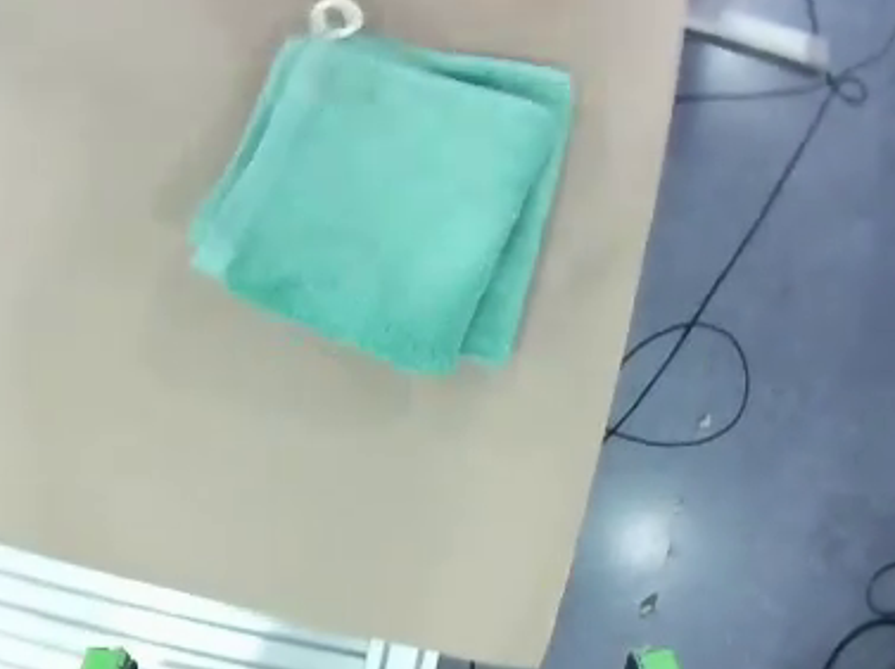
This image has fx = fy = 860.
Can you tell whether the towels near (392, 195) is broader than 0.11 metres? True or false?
true
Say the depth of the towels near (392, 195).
roughly 0.504 metres
